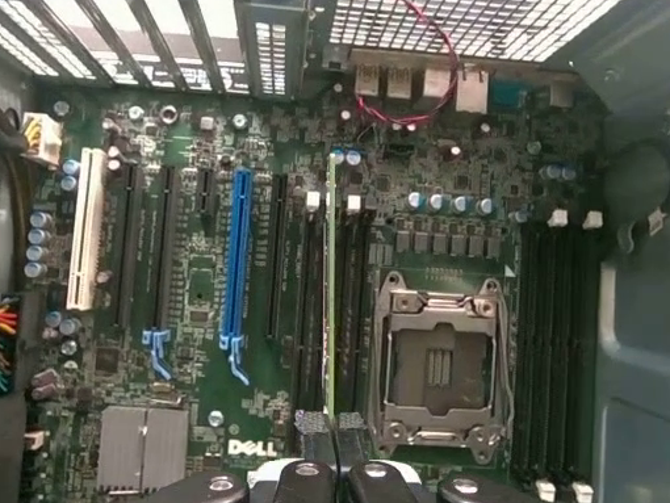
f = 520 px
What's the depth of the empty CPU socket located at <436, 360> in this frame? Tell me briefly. Estimated at 29.4 cm.
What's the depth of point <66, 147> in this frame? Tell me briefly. Estimated at 27.9 cm.
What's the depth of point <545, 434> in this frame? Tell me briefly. Estimated at 30.0 cm.
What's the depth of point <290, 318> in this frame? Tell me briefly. Estimated at 28.9 cm.
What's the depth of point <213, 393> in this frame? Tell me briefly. Estimated at 28.3 cm.
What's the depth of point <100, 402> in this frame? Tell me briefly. Estimated at 27.7 cm.
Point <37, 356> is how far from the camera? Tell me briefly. The camera is 26.7 cm from point <37, 356>.
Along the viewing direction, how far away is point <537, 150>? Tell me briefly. I'd say 30.7 cm.
